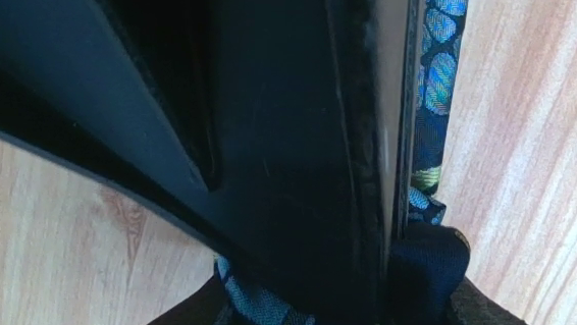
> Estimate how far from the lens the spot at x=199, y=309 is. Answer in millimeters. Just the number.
103
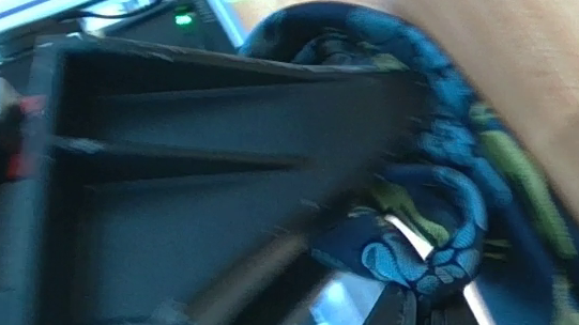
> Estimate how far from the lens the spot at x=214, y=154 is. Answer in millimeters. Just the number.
147
